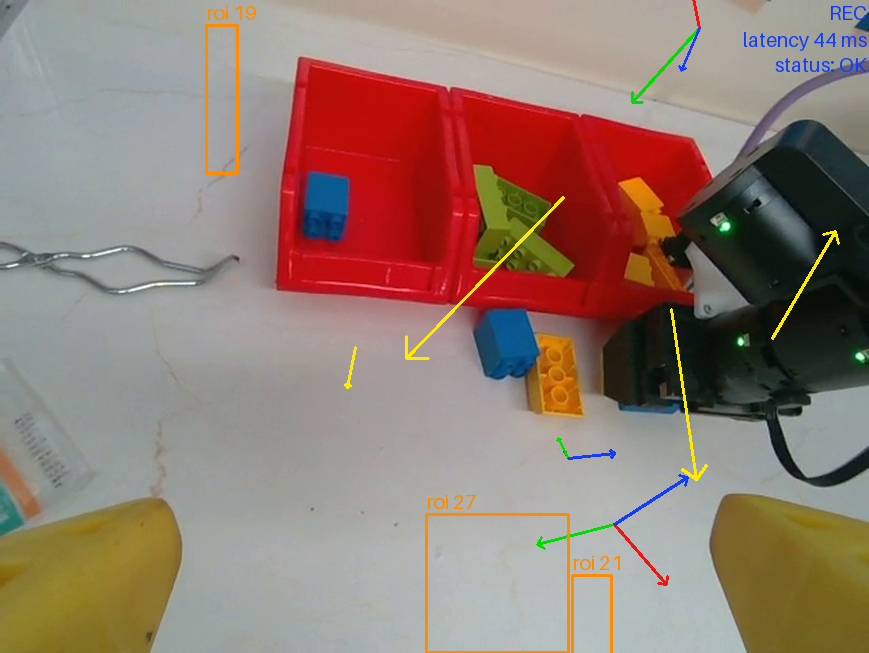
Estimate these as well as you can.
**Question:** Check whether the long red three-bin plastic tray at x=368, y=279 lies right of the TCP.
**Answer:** No.

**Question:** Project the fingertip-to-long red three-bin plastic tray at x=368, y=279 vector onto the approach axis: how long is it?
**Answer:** Around 27.3 centimeters.

